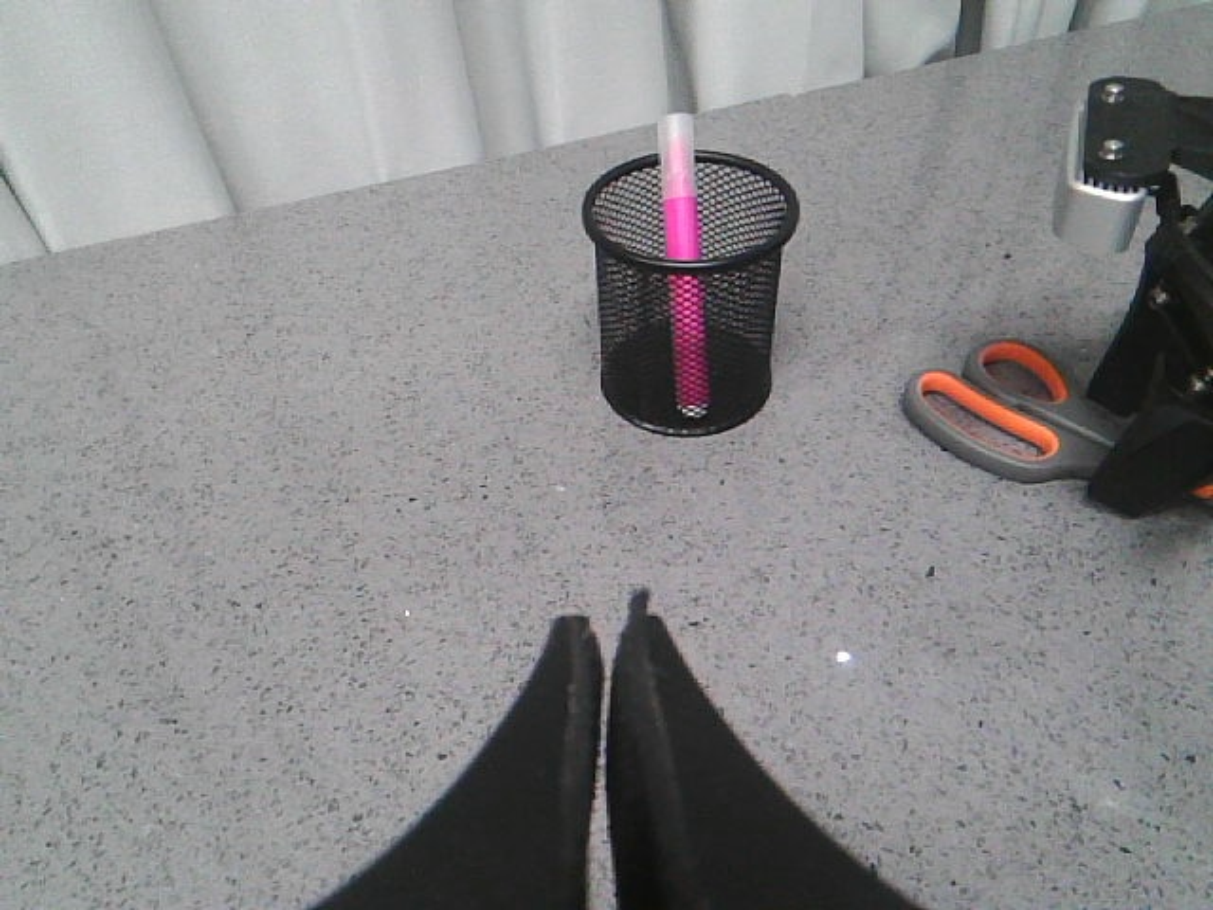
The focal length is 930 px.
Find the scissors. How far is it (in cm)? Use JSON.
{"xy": [1009, 416], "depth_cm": 40.7}
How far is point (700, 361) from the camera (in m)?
0.393
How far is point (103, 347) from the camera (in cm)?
47.6
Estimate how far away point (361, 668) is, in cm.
33.9
